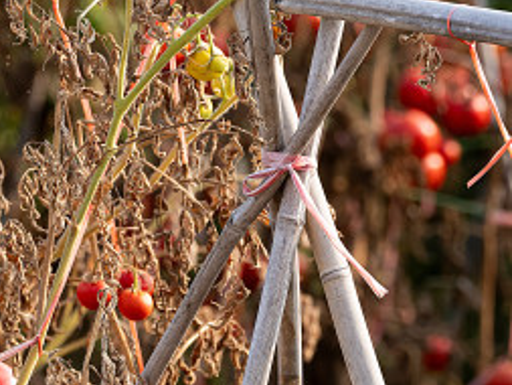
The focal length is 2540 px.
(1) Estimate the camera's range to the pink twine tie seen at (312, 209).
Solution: 1.71m
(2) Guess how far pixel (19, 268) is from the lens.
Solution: 1.76m
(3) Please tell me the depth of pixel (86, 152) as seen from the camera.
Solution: 1.70m
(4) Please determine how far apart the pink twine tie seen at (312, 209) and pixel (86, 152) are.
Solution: 0.16m
